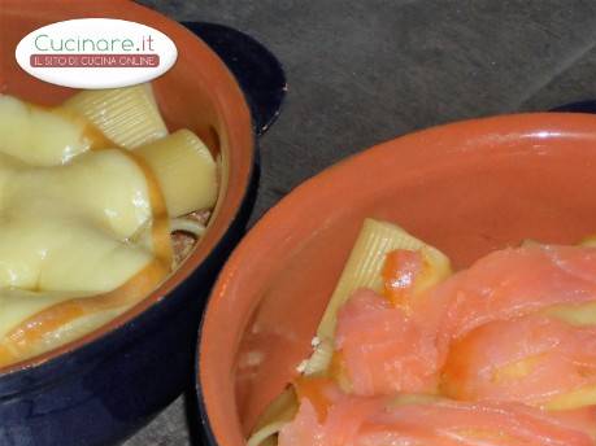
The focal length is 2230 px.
depth of the pasta tube located at x=369, y=266 - 564mm
the surface at x=225, y=250 observed depth - 555mm
nearer the camera, the surface at x=501, y=38 or the surface at x=346, y=420 - The surface at x=346, y=420
estimated depth of the smoked salmon slice located at x=473, y=302 - 552mm
3D distance between the smoked salmon slice located at x=473, y=302 and the pasta tube located at x=369, y=266 - 30mm
